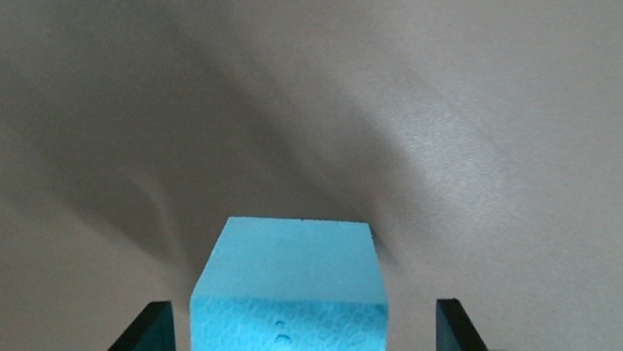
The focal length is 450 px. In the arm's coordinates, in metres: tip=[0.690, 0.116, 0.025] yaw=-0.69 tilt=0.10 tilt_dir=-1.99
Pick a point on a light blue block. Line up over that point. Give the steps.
Light blue block: pixel (290, 308)
Where the gripper would land: (305, 305)
Error right in the picture ~ -0.002 m
Error up in the picture ~ 0.022 m
Picture right, in the arm's axes = (cos(yaw), sin(yaw)) = (cos(-0.69), sin(-0.69)) = (0.771, -0.637)
Picture up, in the arm's axes = (-sin(yaw), cos(yaw)) = (0.637, 0.771)
Move = error right * picture right + error up * picture up = -0.002 * (0.771, -0.637) + 0.022 * (0.637, 0.771) = (0.012, 0.018) m
Goal = tip + move = (0.690, 0.116) + (0.012, 0.018) = (0.702, 0.134) m
Distance to move = sqrt(0.012**2 + 0.018**2) = 0.022 m
Lined up before moving (within 0.02 m)? 0.022 >= 0.02, so no
